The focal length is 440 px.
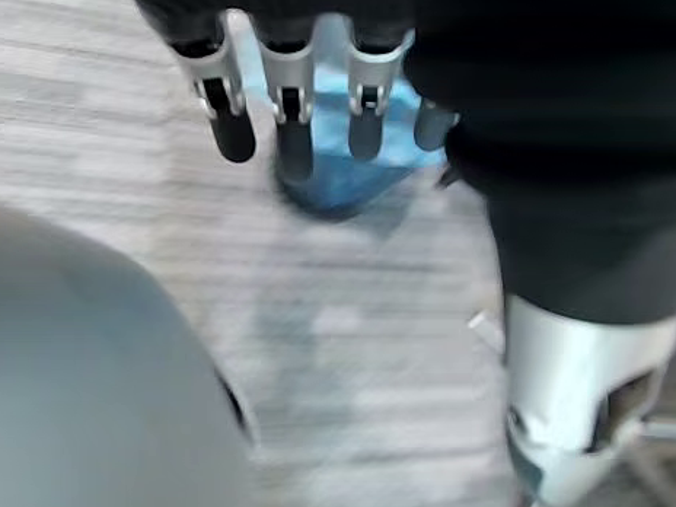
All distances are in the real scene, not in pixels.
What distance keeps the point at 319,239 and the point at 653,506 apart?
675mm

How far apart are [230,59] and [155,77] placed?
0.603 metres

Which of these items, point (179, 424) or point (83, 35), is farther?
point (83, 35)

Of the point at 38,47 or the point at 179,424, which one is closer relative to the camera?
the point at 179,424

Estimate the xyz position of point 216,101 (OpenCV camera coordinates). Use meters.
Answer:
(-0.041, -0.052, 0.150)

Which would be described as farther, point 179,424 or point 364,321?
point 364,321

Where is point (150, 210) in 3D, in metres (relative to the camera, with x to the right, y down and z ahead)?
(-0.256, -0.059, 0.603)

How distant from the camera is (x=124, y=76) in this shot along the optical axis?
2.107 feet

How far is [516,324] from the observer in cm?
7.0

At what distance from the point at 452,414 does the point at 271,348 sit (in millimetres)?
288

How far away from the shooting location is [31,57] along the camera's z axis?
61.2cm

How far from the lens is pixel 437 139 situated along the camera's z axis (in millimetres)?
163

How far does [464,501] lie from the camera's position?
62.8cm

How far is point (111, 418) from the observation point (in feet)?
0.441

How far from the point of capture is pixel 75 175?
0.587 m

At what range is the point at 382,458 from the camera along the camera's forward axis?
24.00 inches

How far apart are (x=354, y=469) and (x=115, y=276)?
0.516m

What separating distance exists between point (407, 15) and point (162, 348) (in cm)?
15.1

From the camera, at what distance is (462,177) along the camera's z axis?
6.4cm

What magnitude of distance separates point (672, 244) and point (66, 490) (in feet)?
0.463

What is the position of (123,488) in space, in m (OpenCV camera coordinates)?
(-0.061, 0.067, 0.127)
